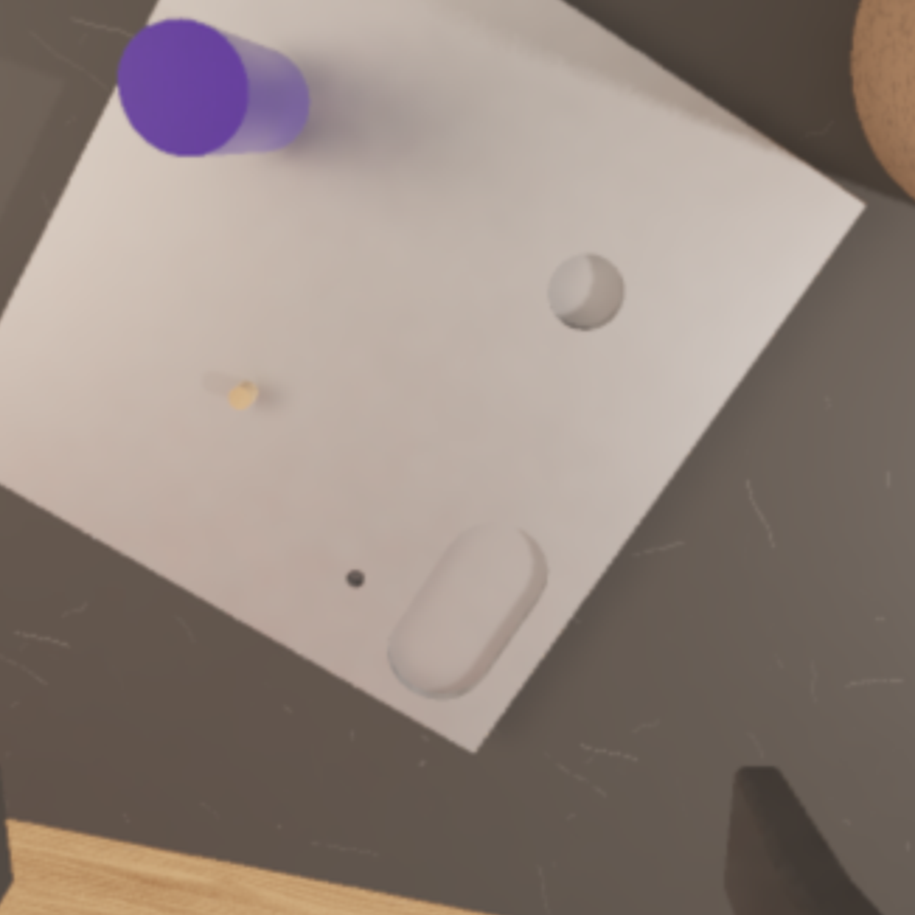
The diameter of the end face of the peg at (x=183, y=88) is 25 mm.
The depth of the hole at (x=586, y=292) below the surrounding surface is 8 mm.
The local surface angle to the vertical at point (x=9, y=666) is 90 degrees.
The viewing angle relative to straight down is 16 degrees.
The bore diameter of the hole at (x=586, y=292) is 20 mm.
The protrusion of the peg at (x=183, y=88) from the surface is 68 mm.
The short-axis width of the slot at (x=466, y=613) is 30 mm.
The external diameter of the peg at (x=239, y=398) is 6 mm.
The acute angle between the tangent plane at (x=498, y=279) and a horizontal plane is 0 degrees.
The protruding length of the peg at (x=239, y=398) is 8 mm.
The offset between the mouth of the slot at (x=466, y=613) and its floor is 4 mm.
